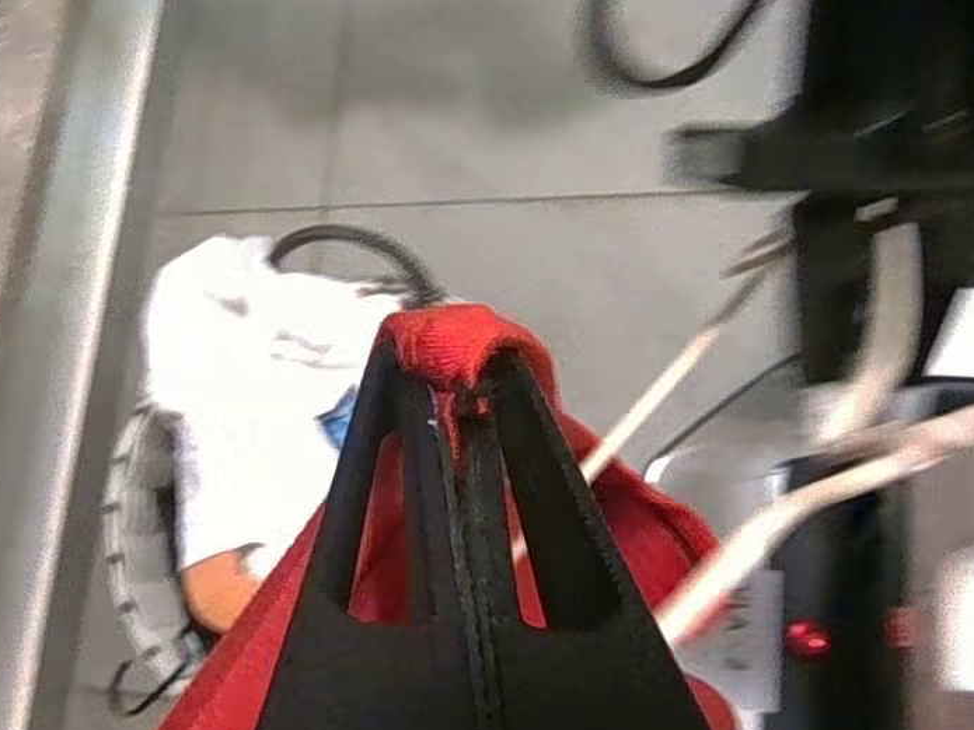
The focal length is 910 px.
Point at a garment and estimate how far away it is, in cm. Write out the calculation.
Position in the image: (257, 332)
Edges: (178, 543), (285, 272)
Span in pixels = √((285 - 178)² + (543 - 272)²) = 291 px
Physical span ≈ 22.8 cm
Distance from the camera = focal length · physical span / span in pixels = 910 · 22.8 / 291 = 71.3 cm
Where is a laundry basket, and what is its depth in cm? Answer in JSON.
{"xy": [170, 643], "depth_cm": 71.2}
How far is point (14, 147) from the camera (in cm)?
95.3
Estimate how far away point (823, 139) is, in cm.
23.5
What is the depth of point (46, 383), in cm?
102.4
